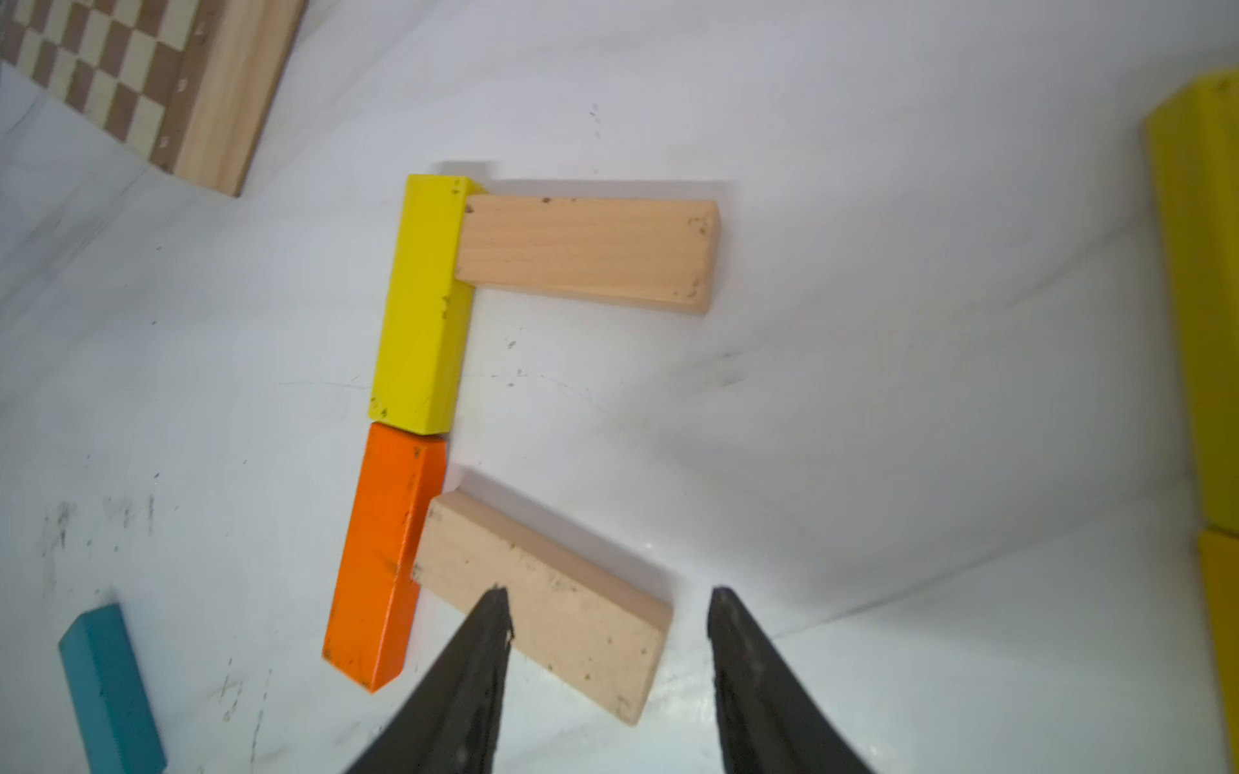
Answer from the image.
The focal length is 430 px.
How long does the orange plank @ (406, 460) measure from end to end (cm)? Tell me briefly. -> Around 8.6 cm, longest side.
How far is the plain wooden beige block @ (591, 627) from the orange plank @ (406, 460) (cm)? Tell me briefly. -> About 8.2 cm, straight-line.
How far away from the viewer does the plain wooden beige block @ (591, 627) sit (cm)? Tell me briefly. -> The plain wooden beige block @ (591, 627) sits about 12.6 cm away.
